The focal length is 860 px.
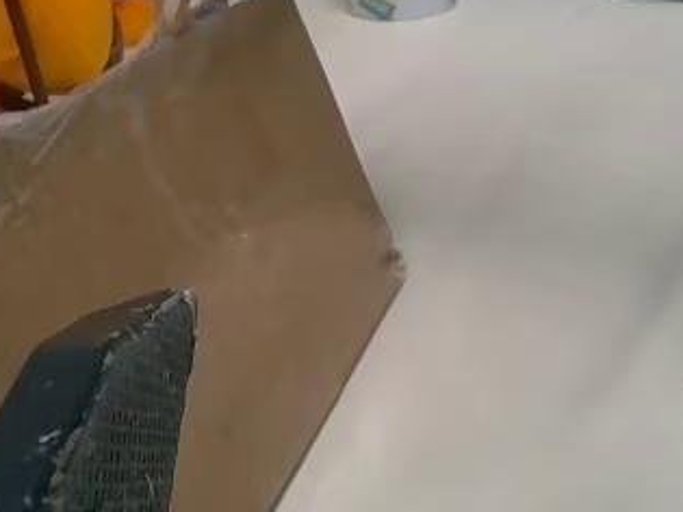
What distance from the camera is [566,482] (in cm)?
24.8

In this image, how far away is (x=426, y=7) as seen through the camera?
613 millimetres

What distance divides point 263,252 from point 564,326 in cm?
11.6

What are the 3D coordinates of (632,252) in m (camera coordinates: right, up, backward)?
(0.119, 0.001, -0.343)

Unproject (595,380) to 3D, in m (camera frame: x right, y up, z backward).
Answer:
(0.085, -0.042, -0.283)

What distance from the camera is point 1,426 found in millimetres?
70

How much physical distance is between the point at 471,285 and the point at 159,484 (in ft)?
0.84

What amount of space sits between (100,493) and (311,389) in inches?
8.15

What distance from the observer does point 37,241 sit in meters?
0.20

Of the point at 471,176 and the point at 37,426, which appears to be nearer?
the point at 37,426

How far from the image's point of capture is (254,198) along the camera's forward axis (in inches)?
10.55

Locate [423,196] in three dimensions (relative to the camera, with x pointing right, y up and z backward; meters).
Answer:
(0.038, 0.028, -0.396)

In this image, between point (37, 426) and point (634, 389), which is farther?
point (634, 389)

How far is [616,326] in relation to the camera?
0.30 meters

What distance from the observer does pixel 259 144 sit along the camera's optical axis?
0.27 meters

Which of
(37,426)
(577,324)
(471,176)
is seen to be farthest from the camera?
(471,176)

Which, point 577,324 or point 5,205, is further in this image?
point 577,324

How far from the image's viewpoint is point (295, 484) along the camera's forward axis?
0.26 m

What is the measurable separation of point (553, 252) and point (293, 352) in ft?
0.43

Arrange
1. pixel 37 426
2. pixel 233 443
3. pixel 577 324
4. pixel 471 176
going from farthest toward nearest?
1. pixel 471 176
2. pixel 577 324
3. pixel 233 443
4. pixel 37 426

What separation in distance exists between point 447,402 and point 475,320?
0.147 feet

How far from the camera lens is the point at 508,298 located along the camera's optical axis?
1.068 ft

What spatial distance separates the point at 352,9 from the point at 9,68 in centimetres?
25.9
